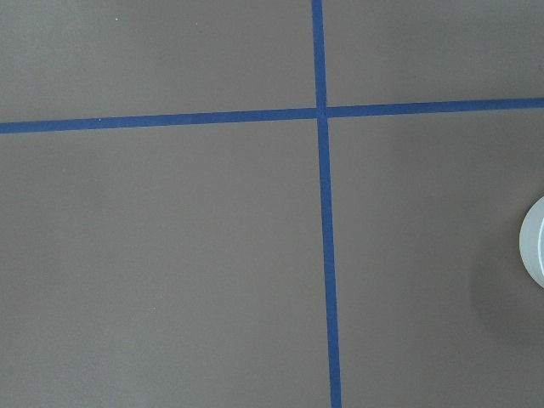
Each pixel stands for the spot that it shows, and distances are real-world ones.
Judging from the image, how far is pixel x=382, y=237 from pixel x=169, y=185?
It comes to 21 cm.
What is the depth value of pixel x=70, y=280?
38 cm.
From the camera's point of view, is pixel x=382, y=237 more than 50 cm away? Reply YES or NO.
NO.
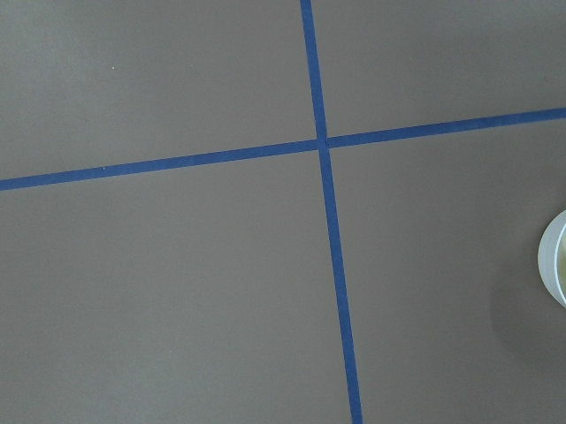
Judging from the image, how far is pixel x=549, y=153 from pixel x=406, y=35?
It comes to 17 cm.
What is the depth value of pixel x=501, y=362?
38 cm.
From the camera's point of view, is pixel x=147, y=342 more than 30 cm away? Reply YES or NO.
YES.
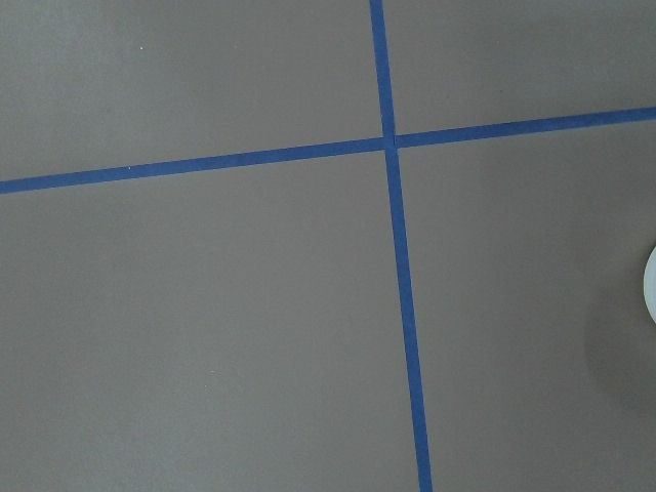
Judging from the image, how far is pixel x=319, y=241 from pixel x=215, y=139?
It comes to 12 cm.
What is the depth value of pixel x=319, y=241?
38 cm.
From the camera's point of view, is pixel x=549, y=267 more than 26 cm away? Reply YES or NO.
YES.
